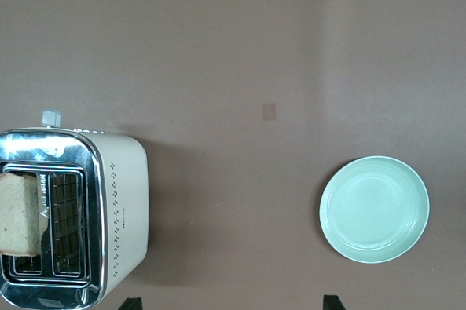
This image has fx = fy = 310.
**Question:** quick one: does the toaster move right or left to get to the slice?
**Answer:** left

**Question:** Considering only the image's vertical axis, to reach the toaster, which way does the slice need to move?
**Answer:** up

